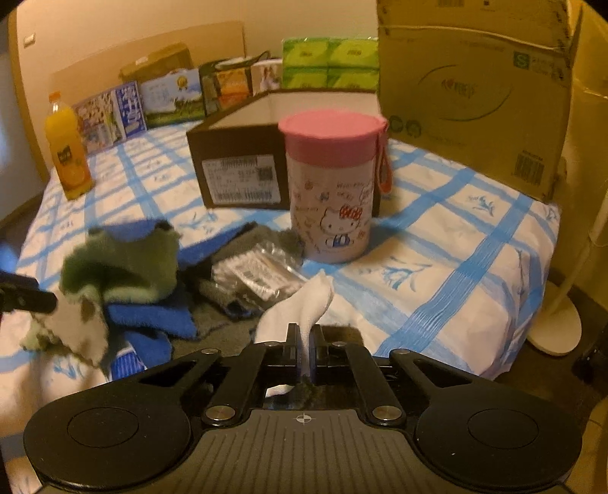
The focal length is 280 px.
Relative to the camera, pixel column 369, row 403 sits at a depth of 60mm.
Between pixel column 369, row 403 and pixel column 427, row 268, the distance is 241mm.
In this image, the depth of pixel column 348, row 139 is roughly 205mm.
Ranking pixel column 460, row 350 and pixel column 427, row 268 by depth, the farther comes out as pixel column 427, row 268.
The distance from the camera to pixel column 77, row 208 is 462mm.
